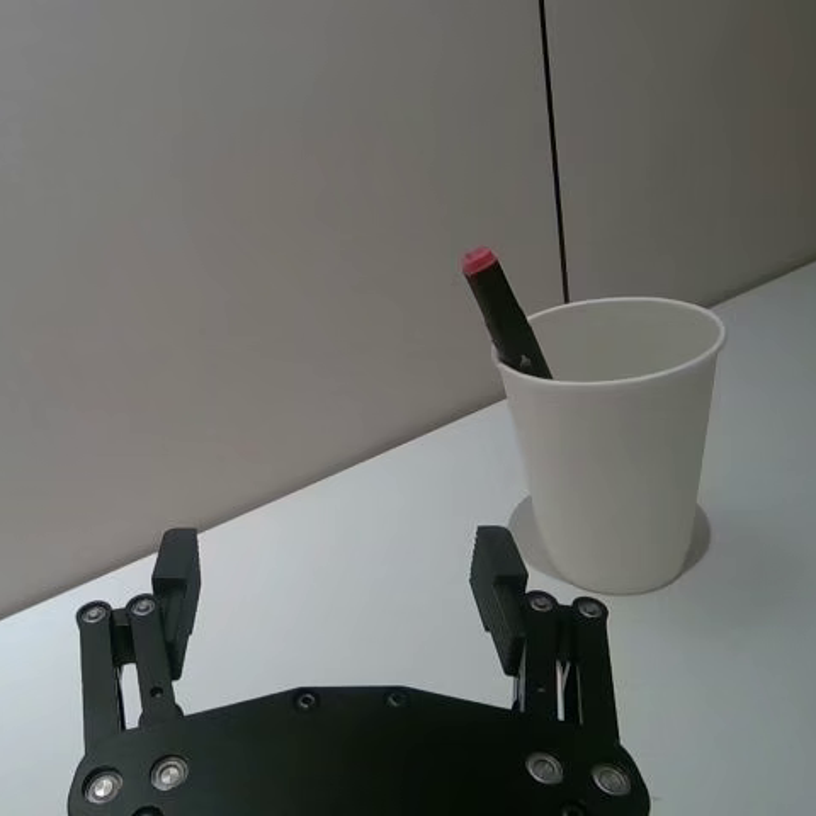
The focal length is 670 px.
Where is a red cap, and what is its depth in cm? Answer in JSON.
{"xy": [480, 262], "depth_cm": 25.4}
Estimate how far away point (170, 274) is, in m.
0.368
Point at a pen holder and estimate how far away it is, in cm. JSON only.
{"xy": [612, 449], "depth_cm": 25.2}
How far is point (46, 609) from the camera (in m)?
0.388
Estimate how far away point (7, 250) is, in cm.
33.2
